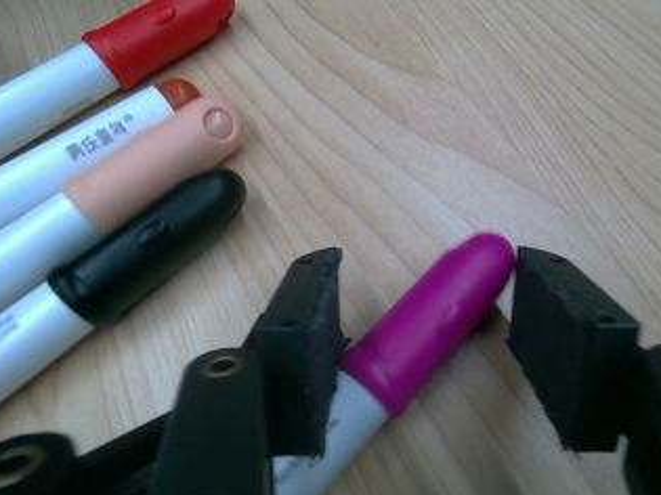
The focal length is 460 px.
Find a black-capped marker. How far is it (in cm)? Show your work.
Position in the image: (95, 288)
Endpoints: (62, 267), (103, 323)
Apparent span = √((103 − 62)² + (323 − 267)²) = 69 px
Real span ≈ 1.5 cm
Distance = focal length × real span / apparent span = 460 × 1.5 / 69 = 10.0 cm
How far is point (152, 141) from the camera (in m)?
0.115
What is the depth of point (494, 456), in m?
0.097
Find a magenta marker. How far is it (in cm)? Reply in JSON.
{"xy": [389, 366], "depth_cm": 9.0}
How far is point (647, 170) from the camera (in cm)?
13.1
